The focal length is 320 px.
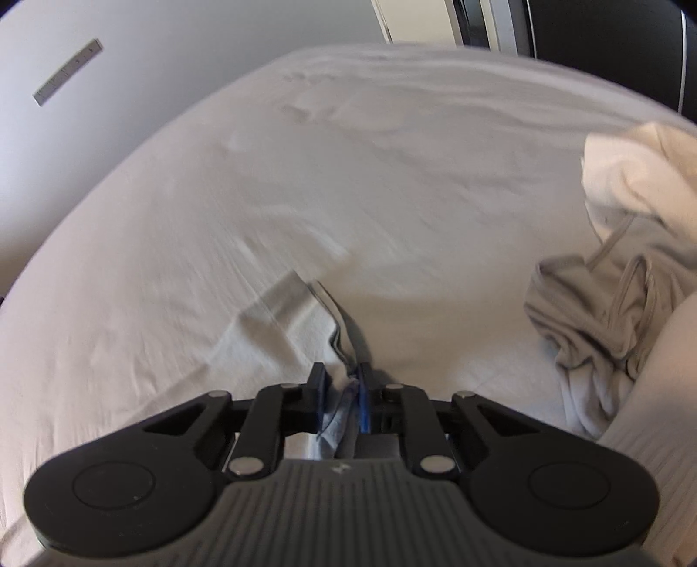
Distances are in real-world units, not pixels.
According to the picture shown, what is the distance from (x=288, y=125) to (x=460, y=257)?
32.0cm

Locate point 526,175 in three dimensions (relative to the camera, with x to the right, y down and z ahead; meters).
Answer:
(0.136, -0.090, 0.207)

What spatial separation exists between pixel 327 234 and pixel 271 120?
0.303 meters

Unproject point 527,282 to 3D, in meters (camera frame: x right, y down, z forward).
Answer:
(0.102, -0.007, 0.162)

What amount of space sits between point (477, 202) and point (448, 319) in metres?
0.095

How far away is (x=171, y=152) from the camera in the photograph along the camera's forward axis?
21.44 inches

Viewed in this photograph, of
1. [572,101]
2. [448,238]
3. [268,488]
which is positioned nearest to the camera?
[268,488]

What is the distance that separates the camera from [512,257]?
0.571 feet

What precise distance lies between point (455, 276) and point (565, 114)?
0.786 ft

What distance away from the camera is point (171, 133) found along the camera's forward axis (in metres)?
0.677

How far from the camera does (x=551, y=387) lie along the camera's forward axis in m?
0.127

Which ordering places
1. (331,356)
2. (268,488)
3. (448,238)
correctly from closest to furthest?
(268,488) < (331,356) < (448,238)

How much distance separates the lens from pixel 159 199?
407mm

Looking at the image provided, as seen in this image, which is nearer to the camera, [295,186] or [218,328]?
[218,328]

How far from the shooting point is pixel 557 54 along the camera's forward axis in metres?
0.885

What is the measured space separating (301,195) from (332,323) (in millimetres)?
143

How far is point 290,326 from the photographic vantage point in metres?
0.194

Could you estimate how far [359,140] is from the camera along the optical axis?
0.990 feet

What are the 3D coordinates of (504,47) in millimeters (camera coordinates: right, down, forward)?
(733, -1139, 1044)

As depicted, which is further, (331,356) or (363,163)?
(363,163)

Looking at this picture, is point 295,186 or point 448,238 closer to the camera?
point 448,238

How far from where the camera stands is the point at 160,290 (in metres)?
0.271

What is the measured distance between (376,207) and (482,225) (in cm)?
7.9
